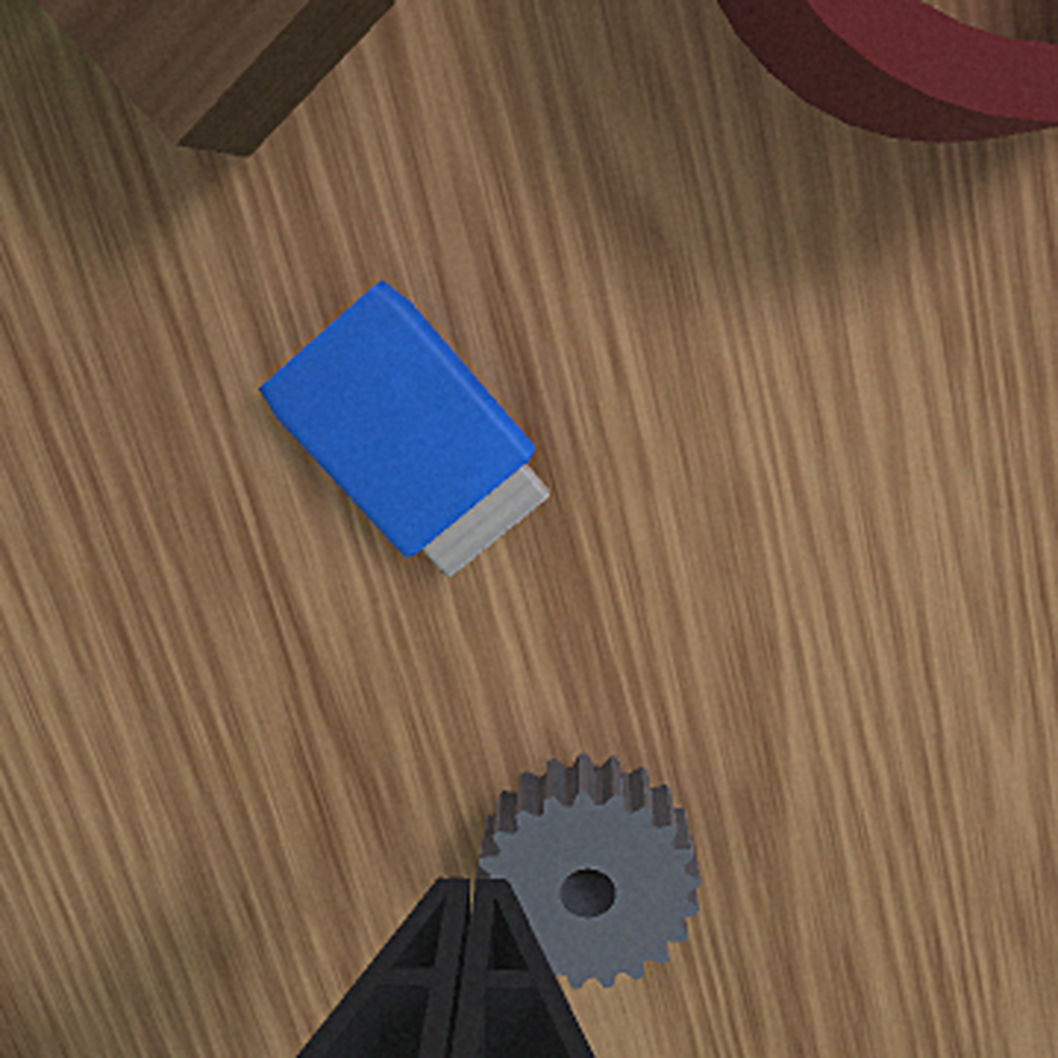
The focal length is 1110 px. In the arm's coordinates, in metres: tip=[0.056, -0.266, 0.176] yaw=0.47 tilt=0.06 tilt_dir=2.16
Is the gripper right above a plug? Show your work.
Plug: at (407, 430)
Spot straight below the gripper: (510, 676)
Error right in the image ≈ -0.019 m
Error up in the image ≈ 0.051 m
Image right, in the arm's axes = (cos(yaw), sin(yaw)) = (cos(0.47), sin(0.47)) = (0.892, 0.453)
Image up, in the arm's axes = (-sin(yaw), cos(yaw)) = (-0.453, 0.892)
Move = error right × image right + error up × image up = -0.019 × (0.892, 0.453) + 0.051 × (-0.453, 0.892) = (-0.040, 0.037) m
Goal = tip + move = (0.056, -0.266) + (-0.040, 0.037) = (0.016, -0.229) m
Length of the move = √((-0.040)² + 0.037²) = 0.054 m
Lined up (within 0.02 m)? 0.054 ≥ 0.02, so no
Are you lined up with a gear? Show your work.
Gear: at (606, 839)
Spot straight below the gripper: (510, 676)
Error right in the image ≈ 0.020 m
Error up in the image ≈ -0.027 m
Image right, in the arm's axes = (cos(yaw), sin(yaw)) = (cos(0.47), sin(0.47)) = (0.892, 0.453)
Image up, in the arm's axes = (-sin(yaw), cos(yaw)) = (-0.453, 0.892)
Move = error right × image right + error up × image up = 0.020 × (0.892, 0.453) + (-0.027) × (-0.453, 0.892) = (0.030, -0.015) m
Goal = tip + move = (0.056, -0.266) + (0.030, -0.015) = (0.086, -0.281) m
Length of the move = √(0.030² + (-0.015)²) = 0.034 m
Lined up (within 0.02 m)? 0.034 ≥ 0.02, so no
